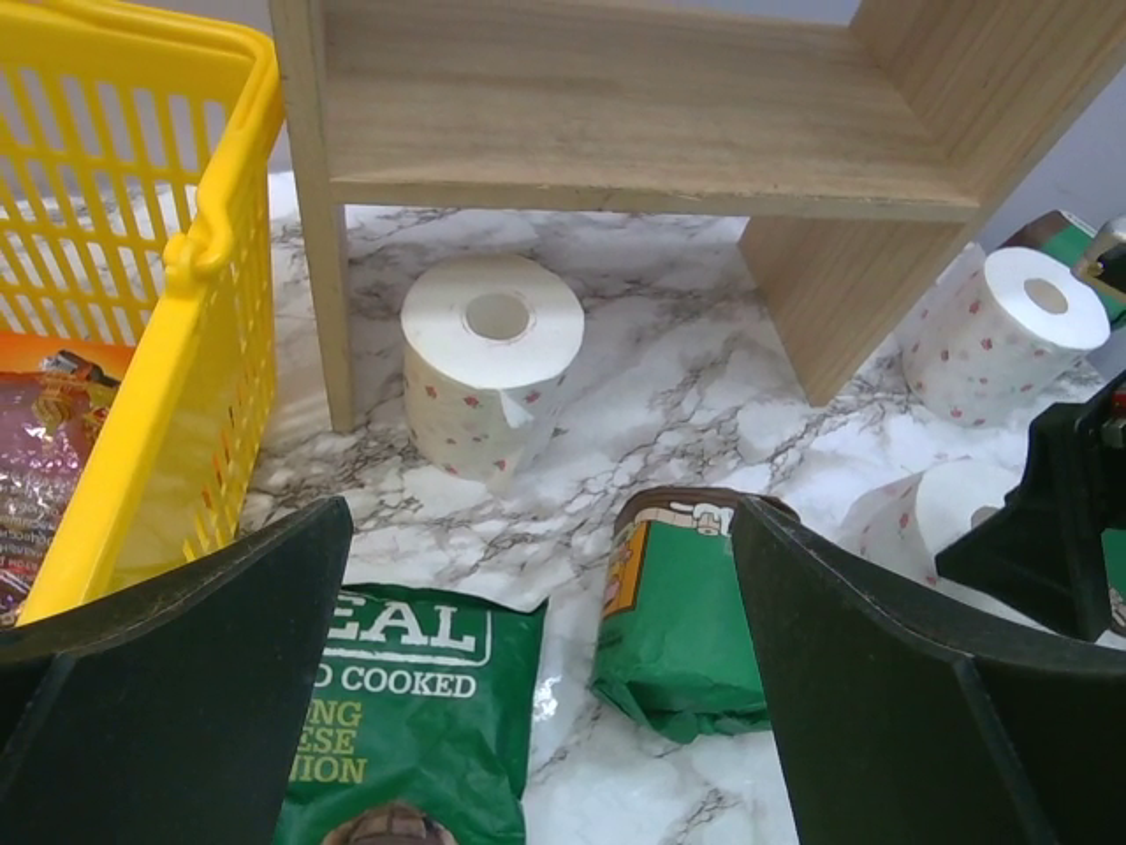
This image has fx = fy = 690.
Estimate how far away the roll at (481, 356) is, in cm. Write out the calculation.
Real size ≈ 15.1 cm
Edge pixels: (445, 470), (514, 256)
Size in the image = √((514 - 445)² + (470 - 256)²) = 225 px
Depth = focal length × real size / size in the image = 690 × 15.1 / 225 = 46.3 cm
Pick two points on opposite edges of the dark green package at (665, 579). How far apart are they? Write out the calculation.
Real size ≈ 14.2 cm
Edge pixels: (656, 488), (683, 742)
Size in the image = √((683 - 656)² + (742 - 488)²) = 255 px
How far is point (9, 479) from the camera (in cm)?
35.2
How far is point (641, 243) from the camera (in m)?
0.656
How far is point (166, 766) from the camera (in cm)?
8.3
